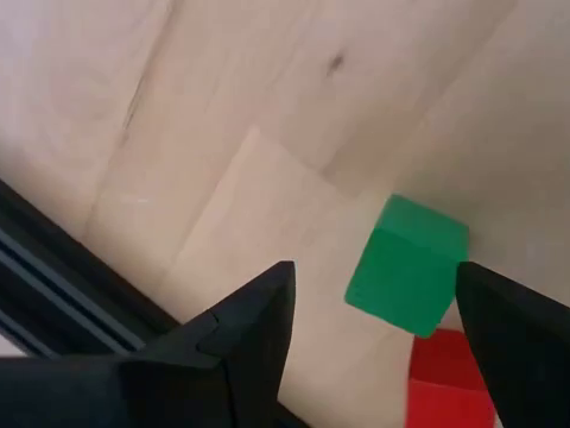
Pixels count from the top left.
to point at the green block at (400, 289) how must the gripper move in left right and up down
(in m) Right 0.008 meters, down 0.003 meters
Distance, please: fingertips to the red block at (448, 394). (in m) Approximately 0.045 meters
